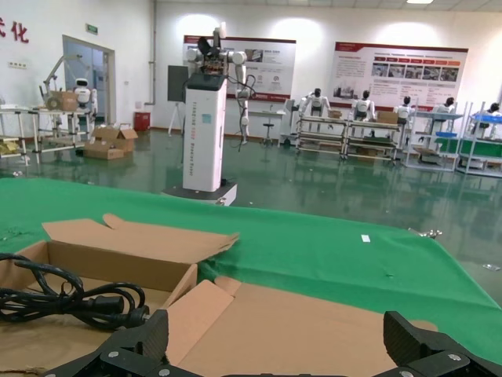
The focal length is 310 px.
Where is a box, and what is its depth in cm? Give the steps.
Location: (386, 117)
Opposite edges: (378, 116), (397, 118)
Span in pixels = √((397 - 378)² + (118 - 116)²) = 19 px
Real span ≈ 36.0 cm
Distance = focal length · real span / span in pixels = 310 · 36.0 / 19 = 587.4 cm
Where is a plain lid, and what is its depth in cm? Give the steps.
Location: (169, 243)
Opposite edges: (45, 223), (224, 251)
Span in pixels = √((224 - 45)² + (251 - 223)²) = 181 px
Real span ≈ 32.4 cm
Distance = focal length · real span / span in pixels = 310 · 32.4 / 181 = 55.5 cm
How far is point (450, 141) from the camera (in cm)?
553.8
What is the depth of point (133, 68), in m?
6.58
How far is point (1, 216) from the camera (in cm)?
66.5
